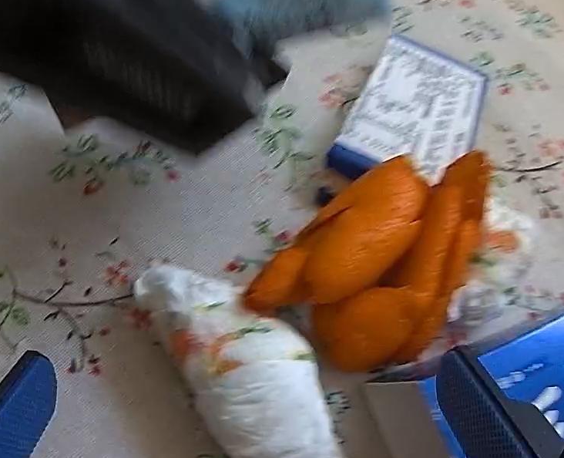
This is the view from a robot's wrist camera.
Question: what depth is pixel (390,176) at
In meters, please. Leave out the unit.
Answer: 0.161

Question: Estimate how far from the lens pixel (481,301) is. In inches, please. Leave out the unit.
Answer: 6.5

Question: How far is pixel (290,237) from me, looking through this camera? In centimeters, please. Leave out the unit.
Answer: 18.6

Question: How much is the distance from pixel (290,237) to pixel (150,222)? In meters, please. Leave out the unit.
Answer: 0.055

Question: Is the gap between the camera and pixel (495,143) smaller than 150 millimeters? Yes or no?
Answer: No.

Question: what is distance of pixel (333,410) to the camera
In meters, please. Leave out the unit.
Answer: 0.158

